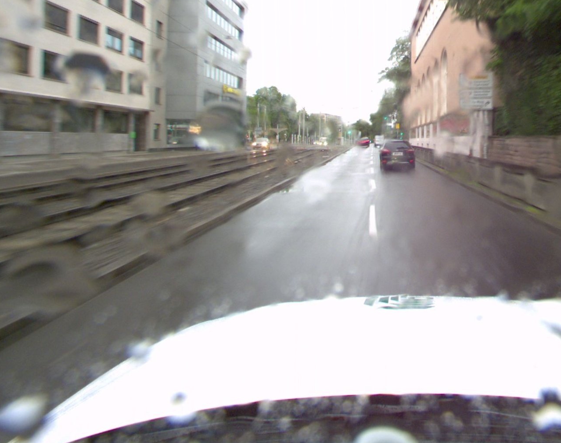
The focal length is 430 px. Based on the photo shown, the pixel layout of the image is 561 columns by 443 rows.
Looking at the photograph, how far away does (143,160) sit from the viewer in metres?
32.8

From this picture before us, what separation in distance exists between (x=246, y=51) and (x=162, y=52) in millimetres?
16961

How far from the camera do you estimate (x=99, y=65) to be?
3355cm

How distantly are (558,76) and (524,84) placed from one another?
2.43 m

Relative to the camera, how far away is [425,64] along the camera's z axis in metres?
38.3

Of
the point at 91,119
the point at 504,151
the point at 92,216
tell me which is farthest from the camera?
the point at 91,119

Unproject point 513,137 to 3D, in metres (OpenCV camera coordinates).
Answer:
(8.47, -2.84, 13.94)

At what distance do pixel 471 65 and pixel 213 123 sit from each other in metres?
33.9

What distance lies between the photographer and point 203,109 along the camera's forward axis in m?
44.4

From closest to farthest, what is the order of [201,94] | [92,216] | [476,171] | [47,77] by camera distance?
[92,216], [476,171], [47,77], [201,94]

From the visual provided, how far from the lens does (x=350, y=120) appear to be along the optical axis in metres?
74.2

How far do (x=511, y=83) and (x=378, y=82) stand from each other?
51.3 m

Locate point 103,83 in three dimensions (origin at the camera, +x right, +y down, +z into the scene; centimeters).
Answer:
(-1246, -1015, 3420)

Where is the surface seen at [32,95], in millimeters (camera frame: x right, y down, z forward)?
(-13786, -7434, 28170)

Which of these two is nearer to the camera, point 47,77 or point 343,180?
point 343,180

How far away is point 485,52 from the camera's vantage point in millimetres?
17914

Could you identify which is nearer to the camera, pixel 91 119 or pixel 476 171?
pixel 476 171

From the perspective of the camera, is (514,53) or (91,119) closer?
(514,53)

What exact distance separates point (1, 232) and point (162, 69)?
37531 millimetres

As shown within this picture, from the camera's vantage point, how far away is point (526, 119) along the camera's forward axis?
43.3ft

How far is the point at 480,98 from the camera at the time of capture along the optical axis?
1652 cm

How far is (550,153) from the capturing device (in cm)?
1087

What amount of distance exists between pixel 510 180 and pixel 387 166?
10.5 meters
